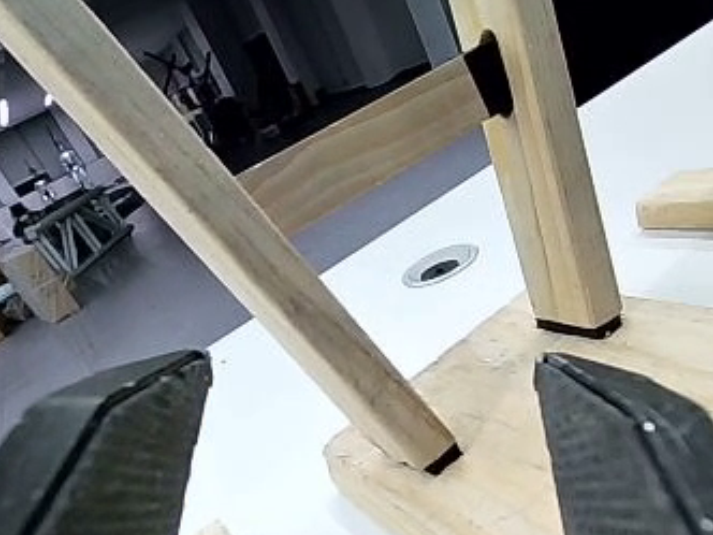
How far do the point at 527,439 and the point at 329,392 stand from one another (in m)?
0.071

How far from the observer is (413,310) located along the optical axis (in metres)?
0.424

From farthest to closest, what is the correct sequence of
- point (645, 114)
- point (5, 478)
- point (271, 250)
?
point (645, 114), point (271, 250), point (5, 478)

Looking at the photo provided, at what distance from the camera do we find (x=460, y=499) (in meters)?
0.205

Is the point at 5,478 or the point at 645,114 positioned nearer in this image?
the point at 5,478

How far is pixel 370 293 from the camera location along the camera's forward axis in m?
0.484

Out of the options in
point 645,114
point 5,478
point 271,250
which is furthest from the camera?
point 645,114

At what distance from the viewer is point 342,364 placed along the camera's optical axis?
8.18 inches

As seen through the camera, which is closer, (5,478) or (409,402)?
(5,478)

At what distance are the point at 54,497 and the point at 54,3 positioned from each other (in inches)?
6.33

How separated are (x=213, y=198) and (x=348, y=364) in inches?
2.58

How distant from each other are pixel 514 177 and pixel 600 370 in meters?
0.187

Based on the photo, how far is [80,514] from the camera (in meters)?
0.062

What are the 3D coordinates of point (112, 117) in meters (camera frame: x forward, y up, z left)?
(0.187, 0.040, 0.066)

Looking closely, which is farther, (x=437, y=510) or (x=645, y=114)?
(x=645, y=114)

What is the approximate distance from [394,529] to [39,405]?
0.185 m

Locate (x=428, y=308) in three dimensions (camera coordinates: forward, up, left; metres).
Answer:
(0.417, -0.027, -0.047)

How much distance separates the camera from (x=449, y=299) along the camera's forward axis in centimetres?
41.4

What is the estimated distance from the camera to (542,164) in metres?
0.246

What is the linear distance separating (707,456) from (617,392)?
0.53 inches

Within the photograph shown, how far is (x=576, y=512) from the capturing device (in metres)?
0.079

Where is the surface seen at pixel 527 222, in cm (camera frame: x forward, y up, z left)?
(26.1, 1.8, -6.9)

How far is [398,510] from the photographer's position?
21.5 cm
